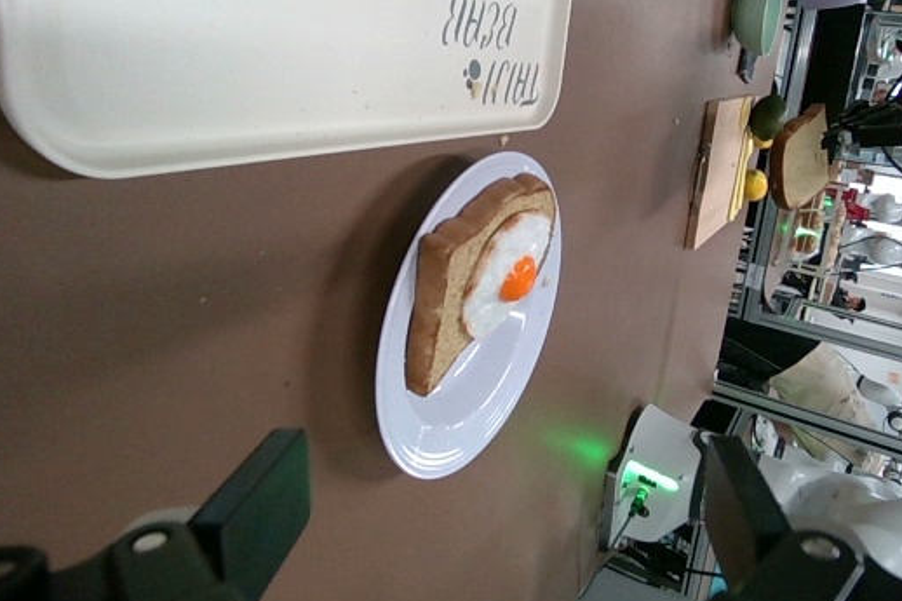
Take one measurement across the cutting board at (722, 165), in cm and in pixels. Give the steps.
Real span ≈ 23.7 cm
Endpoints: (710, 237), (734, 98)
Apparent span = √((734 - 710)² + (237 - 98)²) = 141 px
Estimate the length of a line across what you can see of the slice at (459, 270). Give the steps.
Real span ≈ 13.2 cm
Endpoints: (408, 343), (529, 175)
Apparent span = √((529 - 408)² + (343 - 175)²) = 207 px
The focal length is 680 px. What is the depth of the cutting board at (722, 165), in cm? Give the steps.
Depth = focal length · real span / apparent span = 680 · 23.7 / 141 = 114.3 cm
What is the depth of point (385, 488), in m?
0.445
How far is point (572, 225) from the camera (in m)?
0.636
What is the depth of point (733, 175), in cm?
122.8
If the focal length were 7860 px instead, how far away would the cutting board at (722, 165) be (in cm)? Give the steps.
Depth = focal length · real span / apparent span = 7860 · 23.7 / 141 = 1321.1 cm
